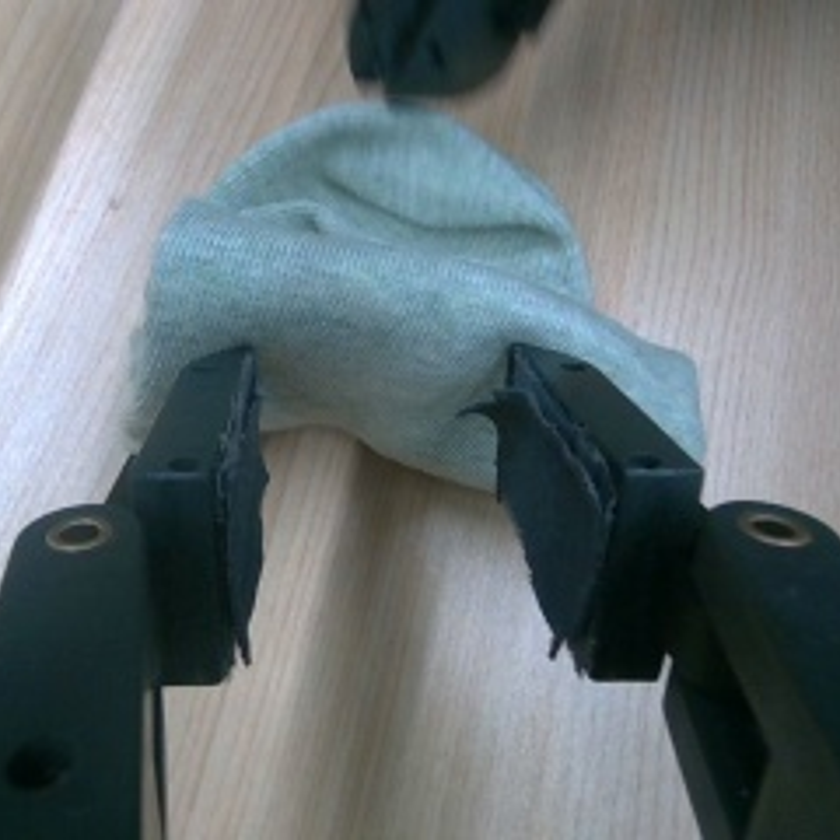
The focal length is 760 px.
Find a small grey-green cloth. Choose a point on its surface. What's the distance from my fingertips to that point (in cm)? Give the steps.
Where the fingertips would meet: at (394, 470), depth ≈ 11.4 cm
Small grey-green cloth: at (372, 253), depth ≈ 9.4 cm
Ahead = object depth − fingertip depth = 9.4 − 11.4 = -2.0 cm
Right of the fingertips ≈ -0.4 cm
Down from the fingertips ≈ -2.8 cm
Total distance = √(ahead² + right² + down²) = √((-2.0)² + (-0.4)² + (-2.8)²) = 3.5 cm
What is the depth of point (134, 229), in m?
0.153
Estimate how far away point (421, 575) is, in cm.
13.2
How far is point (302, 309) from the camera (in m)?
0.094
